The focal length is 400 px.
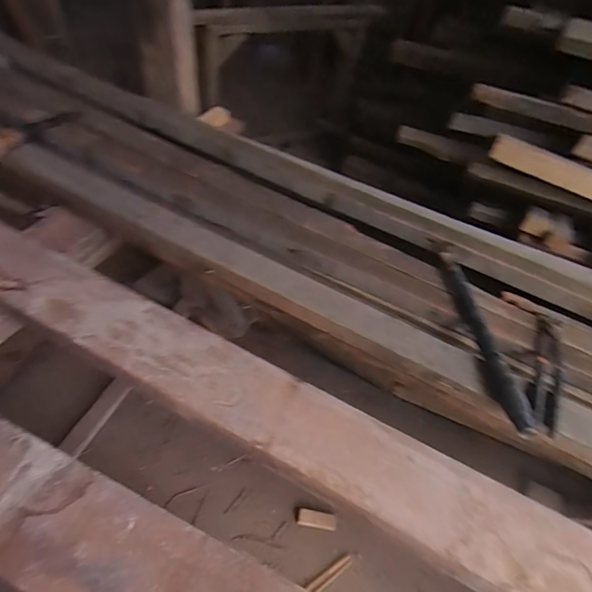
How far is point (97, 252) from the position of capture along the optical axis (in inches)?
30.93

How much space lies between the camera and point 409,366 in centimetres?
59.7

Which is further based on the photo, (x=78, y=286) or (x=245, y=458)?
(x=245, y=458)

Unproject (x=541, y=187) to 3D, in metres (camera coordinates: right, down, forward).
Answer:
(0.636, -0.280, 1.032)

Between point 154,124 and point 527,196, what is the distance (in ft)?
3.183

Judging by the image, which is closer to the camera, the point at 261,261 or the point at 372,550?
the point at 261,261

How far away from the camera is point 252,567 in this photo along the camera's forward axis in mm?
423

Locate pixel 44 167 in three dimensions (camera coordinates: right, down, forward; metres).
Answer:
(-0.466, -0.239, 0.741)

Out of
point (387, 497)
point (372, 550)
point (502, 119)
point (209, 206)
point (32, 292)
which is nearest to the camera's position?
point (387, 497)

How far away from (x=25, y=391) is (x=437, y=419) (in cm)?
139.1

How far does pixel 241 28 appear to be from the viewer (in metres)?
1.582

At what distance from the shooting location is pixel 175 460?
1.196 m

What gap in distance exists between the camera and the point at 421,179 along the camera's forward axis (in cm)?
162.9

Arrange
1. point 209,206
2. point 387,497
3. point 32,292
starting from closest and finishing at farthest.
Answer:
point 387,497 < point 32,292 < point 209,206

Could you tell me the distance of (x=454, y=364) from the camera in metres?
0.583

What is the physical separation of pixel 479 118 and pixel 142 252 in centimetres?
105.1

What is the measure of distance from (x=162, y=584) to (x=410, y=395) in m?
1.179

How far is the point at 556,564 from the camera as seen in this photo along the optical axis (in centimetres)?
44.9

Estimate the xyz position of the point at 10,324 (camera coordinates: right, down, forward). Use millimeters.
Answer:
(-486, 49, 679)

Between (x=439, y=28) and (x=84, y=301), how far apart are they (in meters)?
1.320

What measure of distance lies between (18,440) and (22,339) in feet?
3.142

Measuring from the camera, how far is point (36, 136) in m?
0.782

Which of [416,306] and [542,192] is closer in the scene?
[416,306]
